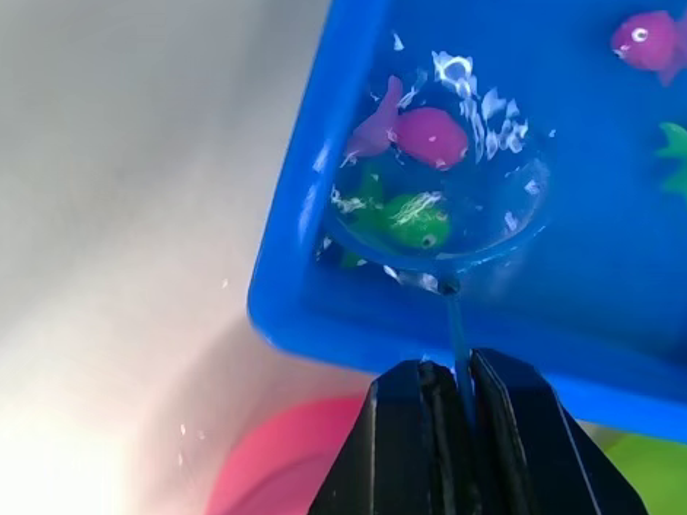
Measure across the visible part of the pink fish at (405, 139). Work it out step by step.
True size ≈ 2.8 cm
Endpoints: (369, 115), (448, 168)
Size in the image = √((448 - 369)² + (168 - 115)²) = 95 px
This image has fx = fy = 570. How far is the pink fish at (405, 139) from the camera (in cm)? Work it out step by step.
Depth = focal length × true size / size in the image = 570 × 2.8 / 95 = 16.8 cm
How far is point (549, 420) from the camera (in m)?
0.069
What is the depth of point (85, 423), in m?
0.178
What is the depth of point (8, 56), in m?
0.156
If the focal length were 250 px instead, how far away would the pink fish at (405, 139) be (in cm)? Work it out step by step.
Depth = focal length × true size / size in the image = 250 × 2.8 / 95 = 7.4 cm
